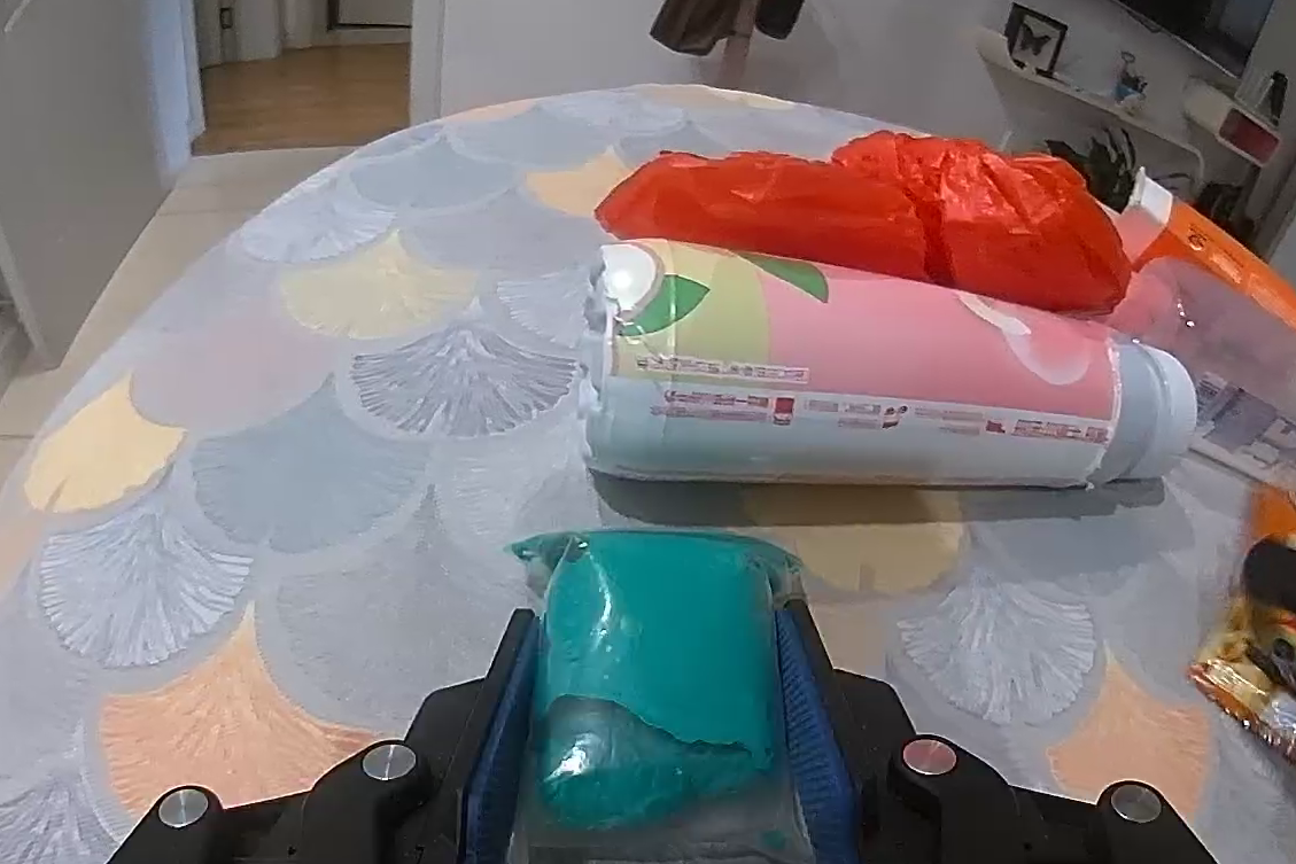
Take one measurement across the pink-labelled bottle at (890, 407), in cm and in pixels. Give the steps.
Actual size ≈ 4.5 cm
Edge pixels: (889, 484), (893, 277)
Size in pixels = sqrt((893 - 889)^2 + (484 - 277)^2) = 207 px
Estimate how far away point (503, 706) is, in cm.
8.9
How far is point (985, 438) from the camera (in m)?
0.147
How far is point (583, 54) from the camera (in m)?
1.479
